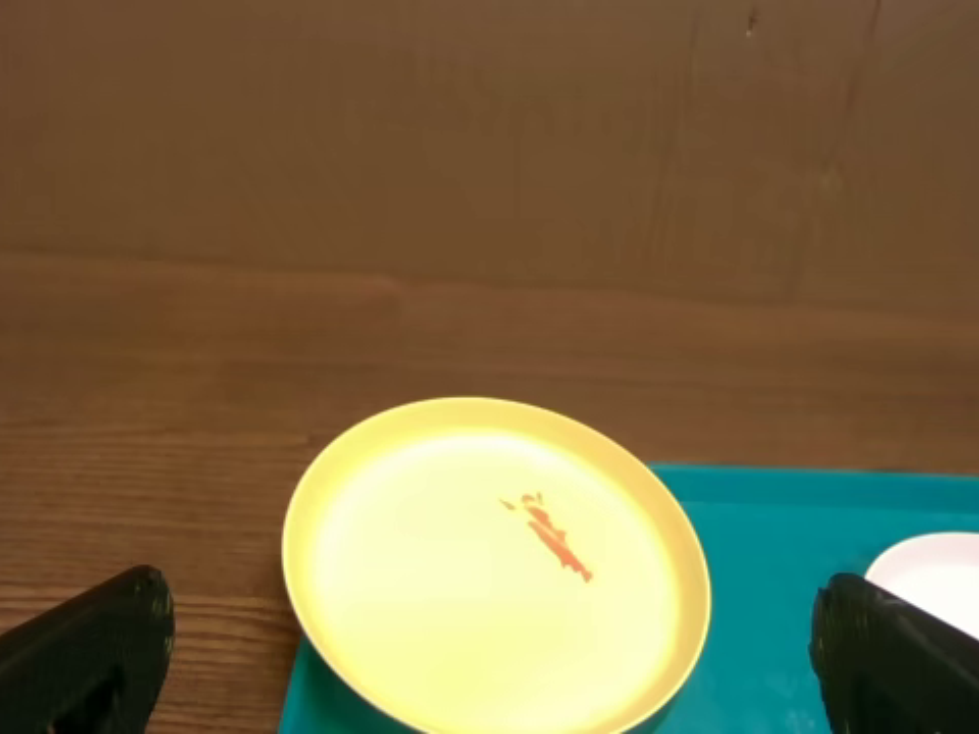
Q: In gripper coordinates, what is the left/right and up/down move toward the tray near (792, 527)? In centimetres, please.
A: 16.2 right; 16.3 down
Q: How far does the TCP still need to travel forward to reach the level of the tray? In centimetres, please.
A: 21.4
